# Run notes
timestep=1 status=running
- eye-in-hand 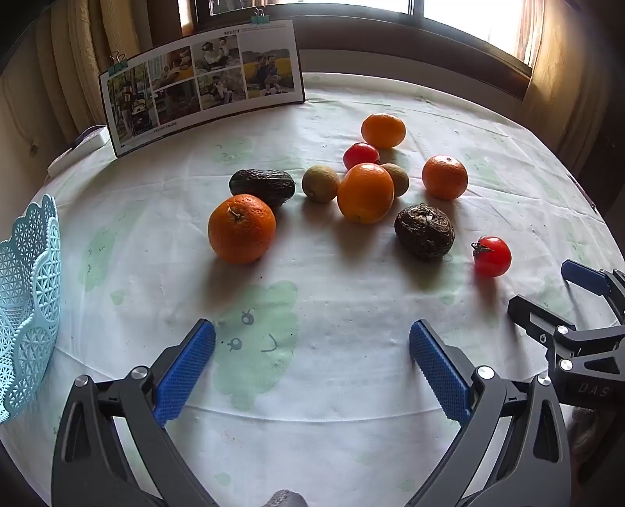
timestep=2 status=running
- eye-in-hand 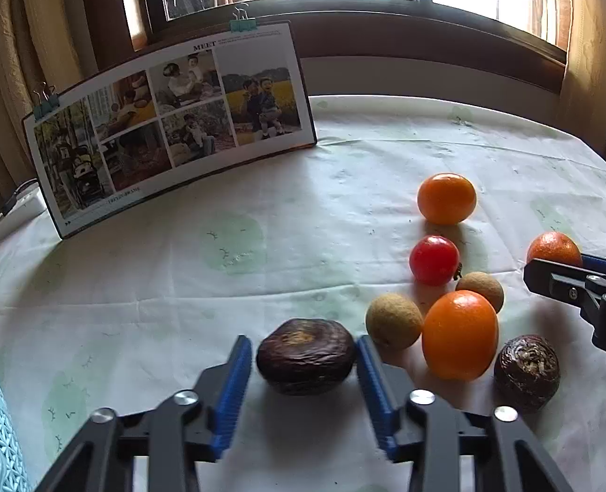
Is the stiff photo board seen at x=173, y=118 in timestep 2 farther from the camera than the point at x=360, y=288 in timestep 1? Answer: yep
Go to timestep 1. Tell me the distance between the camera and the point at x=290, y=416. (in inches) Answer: 3.5
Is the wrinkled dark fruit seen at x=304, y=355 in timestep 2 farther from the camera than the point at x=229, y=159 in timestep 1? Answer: nope
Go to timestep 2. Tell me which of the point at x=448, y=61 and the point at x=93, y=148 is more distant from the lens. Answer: point at x=448, y=61
